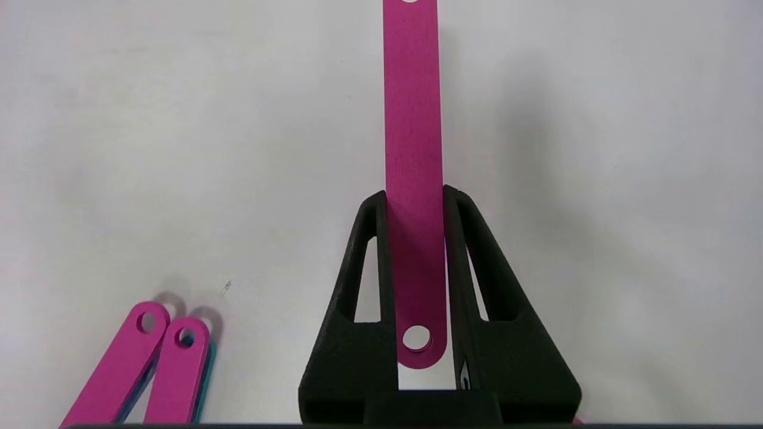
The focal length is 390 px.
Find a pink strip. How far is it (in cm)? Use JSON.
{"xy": [412, 54], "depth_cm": 12.2}
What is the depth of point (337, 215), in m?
0.186
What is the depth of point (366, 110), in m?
0.193
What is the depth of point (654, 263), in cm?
16.9
